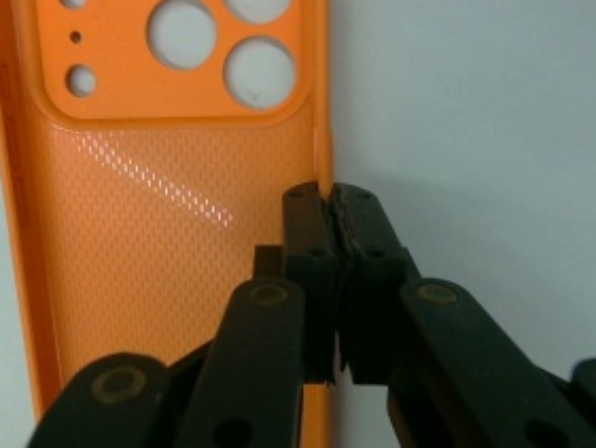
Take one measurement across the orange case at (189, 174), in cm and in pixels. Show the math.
True span ≈ 6.6 cm
Endpoints: (4, 177), (330, 172)
Span in pixels = sqrt((330 - 4)^2 + (177 - 172)^2) = 326 px
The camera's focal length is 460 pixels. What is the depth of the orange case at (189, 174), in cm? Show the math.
Distance from the camera = focal length * true span / span in pixels = 460 * 6.6 / 326 = 9.3 cm
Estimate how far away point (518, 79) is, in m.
0.10
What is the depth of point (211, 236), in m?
0.10
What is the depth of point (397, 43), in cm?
10.3
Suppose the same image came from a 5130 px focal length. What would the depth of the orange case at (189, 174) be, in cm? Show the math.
Distance from the camera = focal length * true span / span in pixels = 5130 * 6.6 / 326 = 103.9 cm
